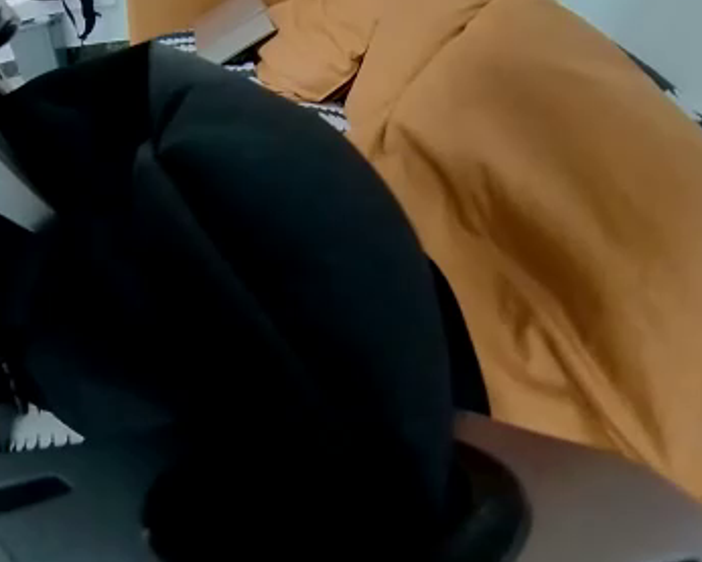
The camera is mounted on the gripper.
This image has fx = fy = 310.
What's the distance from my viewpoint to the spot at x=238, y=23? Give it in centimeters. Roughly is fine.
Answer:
The spot at x=238, y=23 sits about 43 cm away.
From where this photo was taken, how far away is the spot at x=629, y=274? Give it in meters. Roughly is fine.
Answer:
Maybe 0.14 m.
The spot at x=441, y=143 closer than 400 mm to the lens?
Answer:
Yes.
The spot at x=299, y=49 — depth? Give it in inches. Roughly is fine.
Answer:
17 in.
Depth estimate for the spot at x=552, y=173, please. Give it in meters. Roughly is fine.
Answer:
It's 0.18 m away.
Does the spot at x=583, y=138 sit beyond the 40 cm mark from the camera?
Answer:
No.
